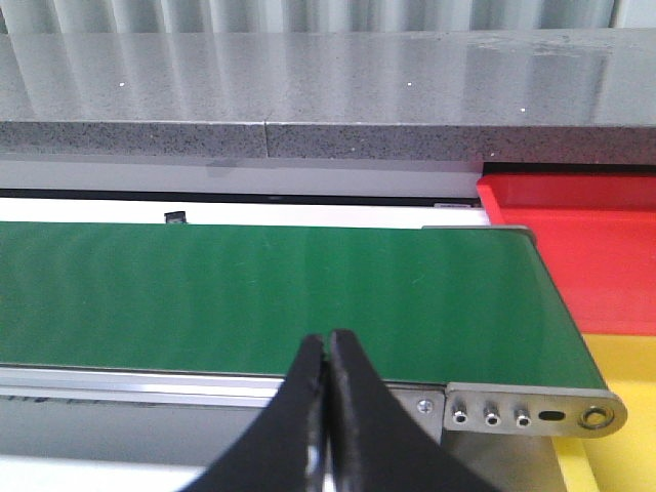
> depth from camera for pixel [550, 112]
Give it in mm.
508 mm
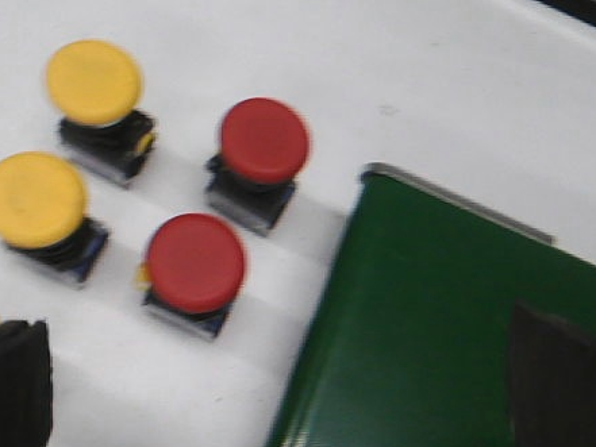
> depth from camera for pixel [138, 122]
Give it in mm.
299 mm
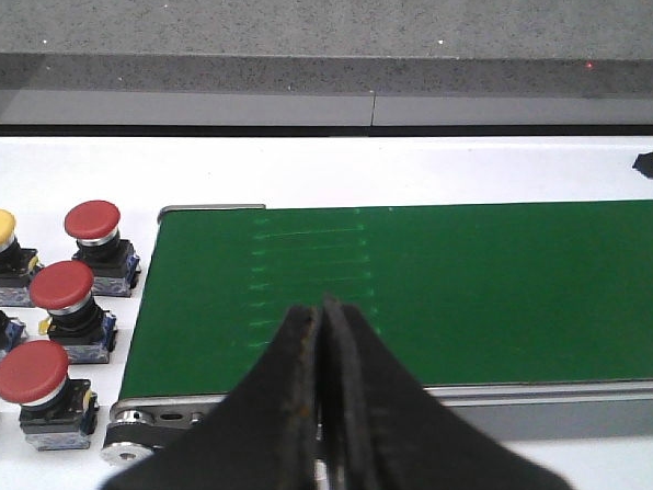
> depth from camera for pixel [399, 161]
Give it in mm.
558 mm
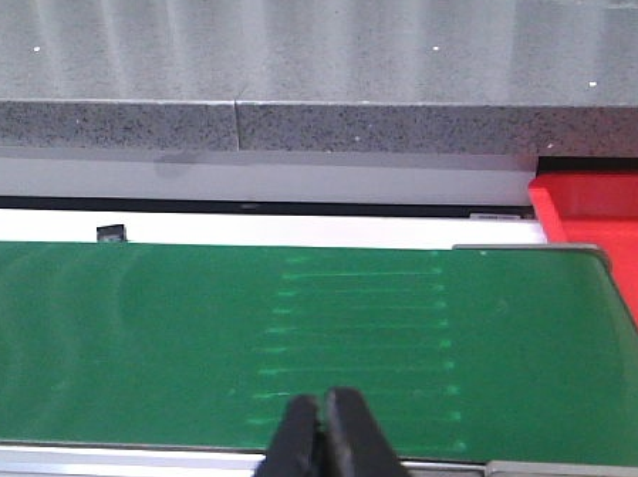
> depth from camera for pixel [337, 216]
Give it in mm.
561 mm
